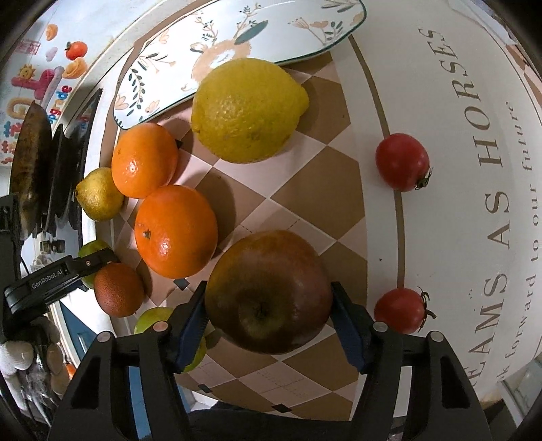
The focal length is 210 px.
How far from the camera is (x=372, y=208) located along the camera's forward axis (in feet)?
0.366

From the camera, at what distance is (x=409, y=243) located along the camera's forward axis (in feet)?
0.342

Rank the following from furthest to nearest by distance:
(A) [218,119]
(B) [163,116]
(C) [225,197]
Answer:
(B) [163,116] > (C) [225,197] > (A) [218,119]

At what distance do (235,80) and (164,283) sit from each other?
169 millimetres

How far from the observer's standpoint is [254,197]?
13.7 cm

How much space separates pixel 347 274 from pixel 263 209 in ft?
0.220

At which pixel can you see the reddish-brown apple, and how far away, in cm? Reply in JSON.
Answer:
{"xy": [268, 291], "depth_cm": 7.6}

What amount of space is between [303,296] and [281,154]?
3.60 inches

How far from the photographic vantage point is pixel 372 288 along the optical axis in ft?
0.370

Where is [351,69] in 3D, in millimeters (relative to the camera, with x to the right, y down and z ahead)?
(59, -116, 108)

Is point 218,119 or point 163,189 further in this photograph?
point 163,189

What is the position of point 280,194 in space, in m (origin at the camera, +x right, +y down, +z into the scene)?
(0.007, -0.023, 0.131)

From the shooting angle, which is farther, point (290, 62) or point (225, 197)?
point (225, 197)

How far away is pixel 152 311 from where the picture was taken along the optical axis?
13.6 centimetres

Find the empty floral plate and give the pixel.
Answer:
[237, 43]

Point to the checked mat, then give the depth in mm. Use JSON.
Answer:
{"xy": [305, 175], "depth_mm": 125}

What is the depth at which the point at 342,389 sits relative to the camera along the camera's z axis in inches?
4.64

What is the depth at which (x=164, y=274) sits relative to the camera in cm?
11.9

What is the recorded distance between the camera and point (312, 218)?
124 mm

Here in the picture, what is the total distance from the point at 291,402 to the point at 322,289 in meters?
0.131
